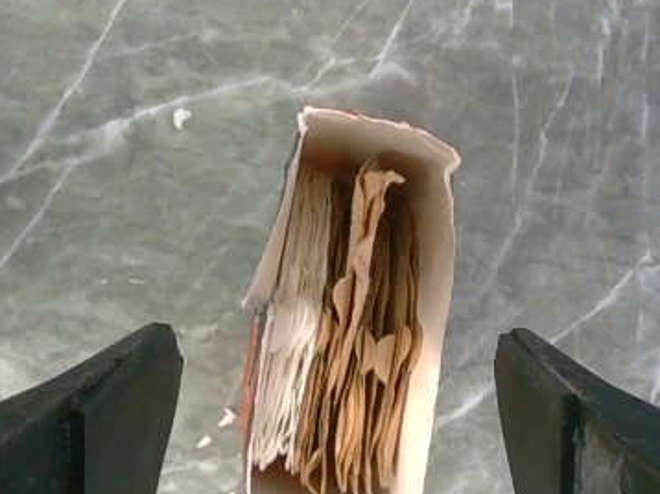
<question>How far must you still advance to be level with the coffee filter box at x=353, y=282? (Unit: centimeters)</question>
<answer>Along the gripper's pointing direction, the coffee filter box at x=353, y=282 lies ahead of the fingertips by 5.6 centimeters.</answer>
